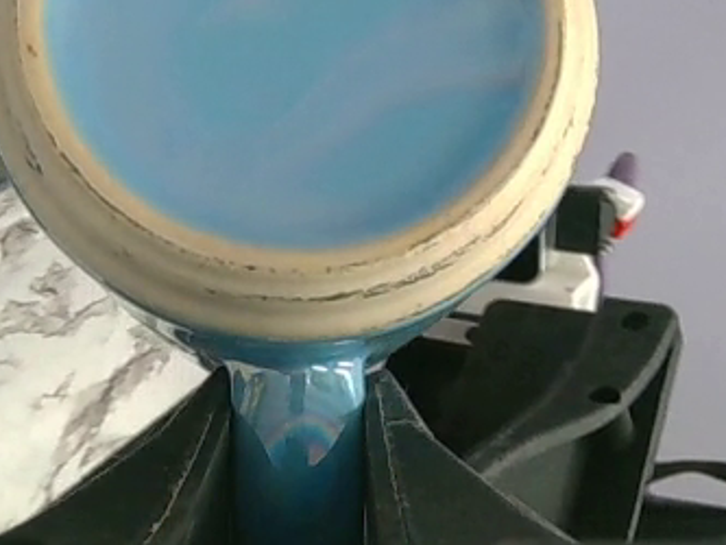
Q1. Looking at this photo, is the point at (155, 83) farther from the camera than the point at (33, 482)? Write 1 for yes and 0 for no.
A1. 0

Q2. Estimate how far from the lens the point at (443, 225) is. (in centimeters)
A2. 9.0 centimetres

Q3. I'd like the distance from the camera to the point at (559, 458). (in centimeters)
A3. 21.7 centimetres

Q4. How far does the point at (25, 3) lie from the point of view of this shot in centimeters?
A4. 9.1 centimetres

Q5. For this image, determine the depth of the point at (219, 432). (in centimeters)
A5. 10.7 centimetres

